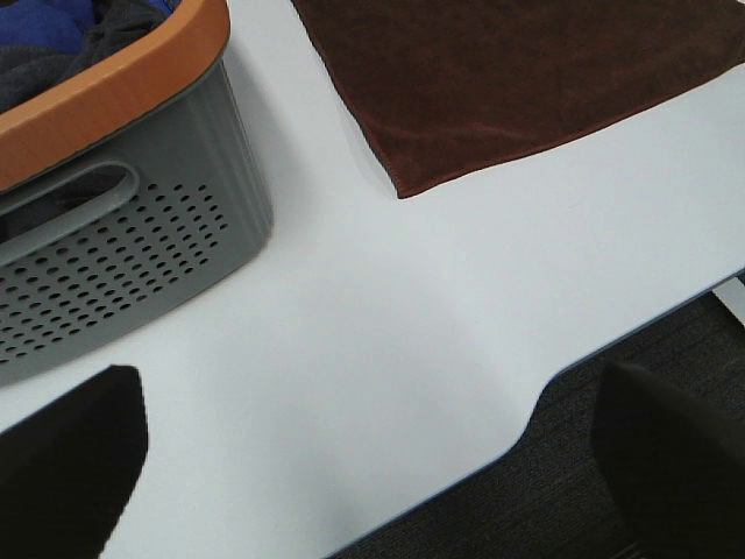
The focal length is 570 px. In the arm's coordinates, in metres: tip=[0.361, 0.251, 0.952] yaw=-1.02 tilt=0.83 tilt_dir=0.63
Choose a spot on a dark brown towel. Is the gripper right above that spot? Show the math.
Dark brown towel: at (456, 87)
Where the gripper would land: (393, 493)
Gap right in the picture ≈ 0.055 m
Gap up in the picture ≈ 0.303 m
Picture right, in the arm's axes = (cos(yaw), sin(yaw)) = (cos(-1.02), sin(-1.02)) = (0.523, -0.852)
Picture up, in the arm's axes = (-sin(yaw), cos(yaw)) = (0.852, 0.523)
Move = gap right × picture right + gap up × picture up = 0.055 × (0.523, -0.852) + 0.303 × (0.852, 0.523) = (0.287, 0.112) m
Target = tip + move = (0.361, 0.251) + (0.287, 0.112) = (0.648, 0.363) m
Length of the move = √(0.287² + 0.112²) = 0.308 m
Lined up (within 0.02 m)? 0.308 ≥ 0.02, so no
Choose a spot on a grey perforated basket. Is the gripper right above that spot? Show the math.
Grey perforated basket: at (184, 218)
Where the gripper would land: (393, 493)
Gap right in the picture ≈ -0.111 m
Gap up in the picture ≈ 0.133 m
Picture right, in the arm's axes = (cos(yaw), sin(yaw)) = (cos(-1.02), sin(-1.02)) = (0.523, -0.852)
Picture up, in the arm's axes = (-sin(yaw), cos(yaw)) = (0.852, 0.523)
Move = gap right × picture right + gap up × picture up = -0.111 × (0.523, -0.852) + 0.133 × (0.852, 0.523) = (0.055, 0.164) m
Target = tip + move = (0.361, 0.251) + (0.055, 0.164) = (0.416, 0.415) m
Length of the move = √(0.055² + 0.164²) = 0.173 m
Lined up (within 0.02 m)? 0.173 ≥ 0.02, so no
